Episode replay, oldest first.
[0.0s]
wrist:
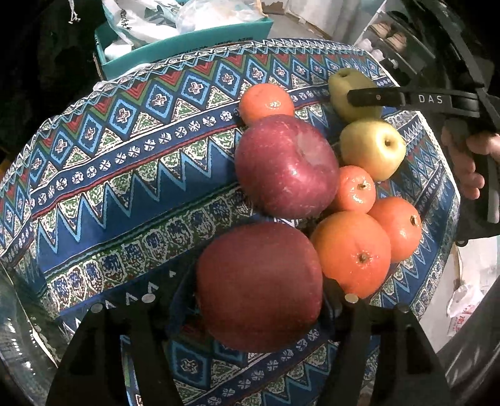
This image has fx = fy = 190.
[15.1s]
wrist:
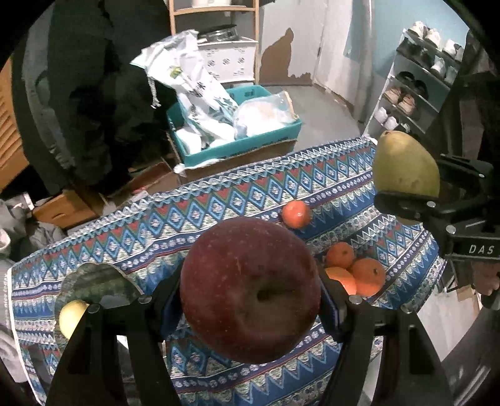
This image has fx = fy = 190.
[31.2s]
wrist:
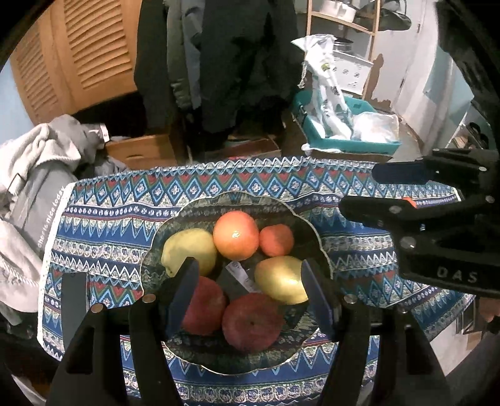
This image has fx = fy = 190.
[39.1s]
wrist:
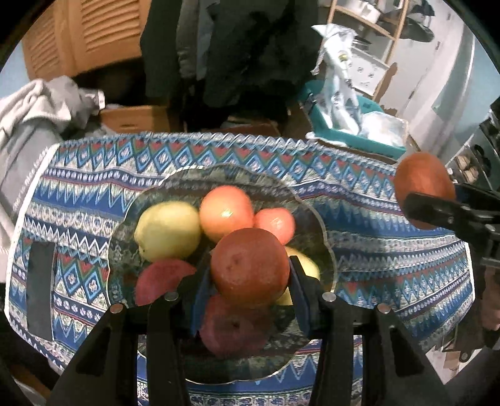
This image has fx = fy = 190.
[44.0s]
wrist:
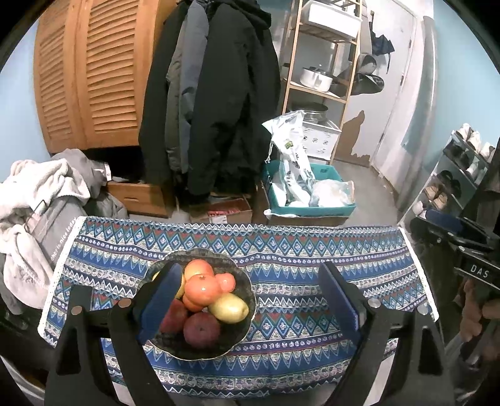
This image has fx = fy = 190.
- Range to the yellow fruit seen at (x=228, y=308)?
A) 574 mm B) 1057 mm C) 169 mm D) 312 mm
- D
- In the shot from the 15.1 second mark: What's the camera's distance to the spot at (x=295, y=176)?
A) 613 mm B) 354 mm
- B
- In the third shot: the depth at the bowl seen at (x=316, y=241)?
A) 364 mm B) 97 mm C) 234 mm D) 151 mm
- C
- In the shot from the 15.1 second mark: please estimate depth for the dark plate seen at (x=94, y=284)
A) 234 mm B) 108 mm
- A
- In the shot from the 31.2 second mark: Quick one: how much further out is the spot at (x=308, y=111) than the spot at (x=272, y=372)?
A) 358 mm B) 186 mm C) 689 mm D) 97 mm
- A
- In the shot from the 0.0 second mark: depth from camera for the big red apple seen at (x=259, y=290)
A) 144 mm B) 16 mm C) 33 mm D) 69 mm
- D
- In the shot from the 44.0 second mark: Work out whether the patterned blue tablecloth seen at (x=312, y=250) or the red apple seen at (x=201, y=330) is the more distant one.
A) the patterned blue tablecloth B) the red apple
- A
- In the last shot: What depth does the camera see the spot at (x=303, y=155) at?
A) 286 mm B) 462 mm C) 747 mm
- C
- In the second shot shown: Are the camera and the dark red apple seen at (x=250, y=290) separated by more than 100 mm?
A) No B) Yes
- A
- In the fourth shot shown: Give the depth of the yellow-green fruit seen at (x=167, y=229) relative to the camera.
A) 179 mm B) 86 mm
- A
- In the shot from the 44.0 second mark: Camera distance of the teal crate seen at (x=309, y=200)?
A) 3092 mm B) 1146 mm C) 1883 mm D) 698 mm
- D
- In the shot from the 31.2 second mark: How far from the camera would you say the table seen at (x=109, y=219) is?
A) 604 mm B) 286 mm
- B
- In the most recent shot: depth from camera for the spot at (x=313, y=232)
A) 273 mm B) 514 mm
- B
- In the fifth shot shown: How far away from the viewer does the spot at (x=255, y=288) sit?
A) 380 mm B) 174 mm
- A
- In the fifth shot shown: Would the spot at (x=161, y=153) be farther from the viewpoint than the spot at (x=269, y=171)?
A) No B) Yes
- A
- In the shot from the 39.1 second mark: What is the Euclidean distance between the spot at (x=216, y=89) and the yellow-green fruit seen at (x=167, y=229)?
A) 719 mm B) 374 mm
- B
